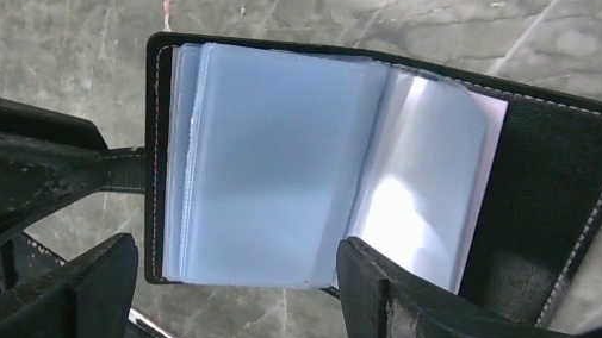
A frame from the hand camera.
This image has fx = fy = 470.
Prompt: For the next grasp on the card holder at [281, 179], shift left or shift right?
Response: Right.

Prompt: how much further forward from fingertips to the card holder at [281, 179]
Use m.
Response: About 0.027 metres.

